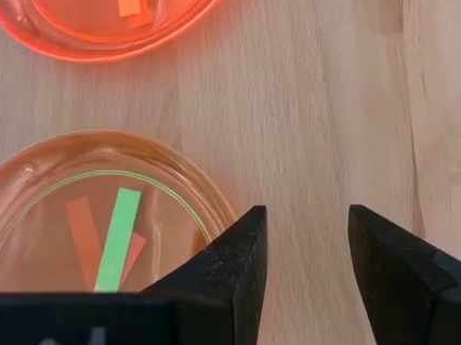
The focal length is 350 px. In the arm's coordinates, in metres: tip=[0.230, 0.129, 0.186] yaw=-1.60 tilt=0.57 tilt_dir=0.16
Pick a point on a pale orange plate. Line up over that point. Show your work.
Pale orange plate: pixel (87, 221)
Spot straight below the gripper: (315, 222)
Gap right in the image ~ -0.110 m
Gap up in the image ~ 0.000 m
Image right, in the arm's axes = (cos(yaw), sin(yaw)) = (cos(-1.60), sin(-1.60)) = (-0.029, -1.000)
Image up, in the arm's axes = (-sin(yaw), cos(yaw)) = (1.000, -0.029)
Move = gap right * image right + gap up * image up = -0.110 * (-0.029, -1.000) + 0.000 * (1.000, -0.029) = (0.003, 0.110) m
Goal = tip + move = (0.230, 0.129) + (0.003, 0.110) = (0.233, 0.239) m
Length of the move = sqrt(0.003**2 + 0.110**2) = 0.110 m
Lined up before moving (within 0.02 m)? 0.110 >= 0.02, so no
